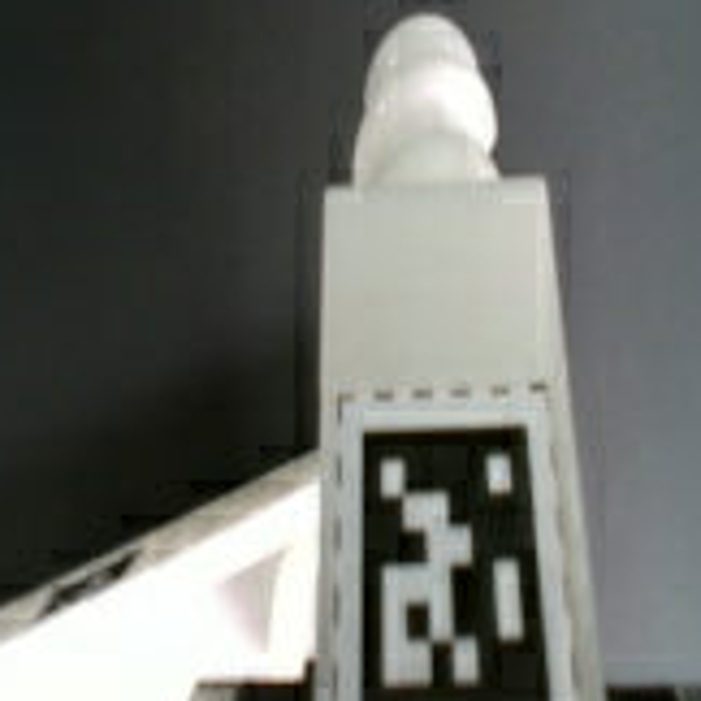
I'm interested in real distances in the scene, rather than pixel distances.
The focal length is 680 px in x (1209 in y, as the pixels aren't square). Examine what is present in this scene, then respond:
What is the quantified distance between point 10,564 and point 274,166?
0.092m

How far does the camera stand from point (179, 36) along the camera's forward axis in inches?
7.35

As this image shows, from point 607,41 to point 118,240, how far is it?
142 mm

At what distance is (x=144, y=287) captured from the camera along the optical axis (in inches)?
7.44

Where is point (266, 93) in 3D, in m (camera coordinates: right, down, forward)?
(-0.023, -0.039, 0.189)

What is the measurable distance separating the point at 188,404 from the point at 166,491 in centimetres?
1.5

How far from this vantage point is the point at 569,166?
0.649ft

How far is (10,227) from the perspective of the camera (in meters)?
0.186

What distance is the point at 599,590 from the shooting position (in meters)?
0.206

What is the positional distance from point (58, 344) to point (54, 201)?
2.1 cm

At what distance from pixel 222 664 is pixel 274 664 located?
0.014m

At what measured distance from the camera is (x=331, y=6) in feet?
0.623

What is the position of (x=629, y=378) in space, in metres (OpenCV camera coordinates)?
(0.085, 0.005, 0.204)

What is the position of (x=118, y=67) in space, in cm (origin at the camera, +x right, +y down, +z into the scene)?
(-6.0, -4.2, 18.6)

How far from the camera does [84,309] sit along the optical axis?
188 mm

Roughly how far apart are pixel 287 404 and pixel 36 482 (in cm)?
6.7

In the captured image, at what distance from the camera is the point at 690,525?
0.208 meters

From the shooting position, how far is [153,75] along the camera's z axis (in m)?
0.187
